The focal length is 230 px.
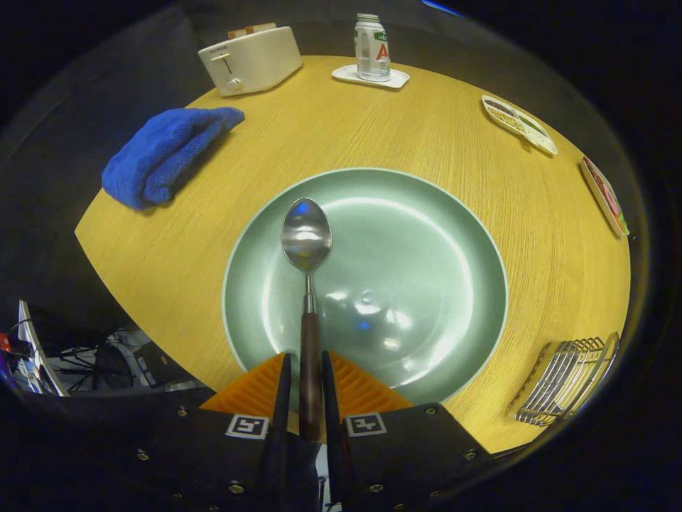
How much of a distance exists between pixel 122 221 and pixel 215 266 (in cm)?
20.6

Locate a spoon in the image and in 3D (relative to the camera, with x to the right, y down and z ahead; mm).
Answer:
(307,242), at (-24, -12, 165)

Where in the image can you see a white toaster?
[249,60]

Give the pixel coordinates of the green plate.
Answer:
(416, 213)

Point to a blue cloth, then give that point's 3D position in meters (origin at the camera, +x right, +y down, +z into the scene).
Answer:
(160,153), at (-0.172, -0.121, 0.150)

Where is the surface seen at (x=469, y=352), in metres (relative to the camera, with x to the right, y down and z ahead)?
(0.099, 0.079, 0.134)

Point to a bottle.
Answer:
(372, 46)

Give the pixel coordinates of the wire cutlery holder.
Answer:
(565, 384)

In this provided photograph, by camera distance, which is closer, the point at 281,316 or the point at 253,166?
the point at 281,316

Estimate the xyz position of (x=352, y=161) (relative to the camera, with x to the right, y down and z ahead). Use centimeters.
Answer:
(1.4, -10.8, 20.9)

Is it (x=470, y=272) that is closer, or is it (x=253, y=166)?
(x=470, y=272)

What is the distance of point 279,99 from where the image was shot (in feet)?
0.862

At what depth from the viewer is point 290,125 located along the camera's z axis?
0.769ft

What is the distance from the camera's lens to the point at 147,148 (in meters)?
0.146

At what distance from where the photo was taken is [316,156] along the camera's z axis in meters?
0.213

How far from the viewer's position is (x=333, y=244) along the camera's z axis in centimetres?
17.5

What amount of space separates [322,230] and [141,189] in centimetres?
19.5

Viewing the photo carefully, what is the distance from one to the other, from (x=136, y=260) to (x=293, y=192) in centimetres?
20.3

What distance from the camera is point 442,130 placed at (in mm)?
228

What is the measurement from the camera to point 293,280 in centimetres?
16.5

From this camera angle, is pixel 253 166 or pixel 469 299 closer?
pixel 469 299

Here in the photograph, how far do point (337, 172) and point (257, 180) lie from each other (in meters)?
0.086

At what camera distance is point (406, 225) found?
0.176 m
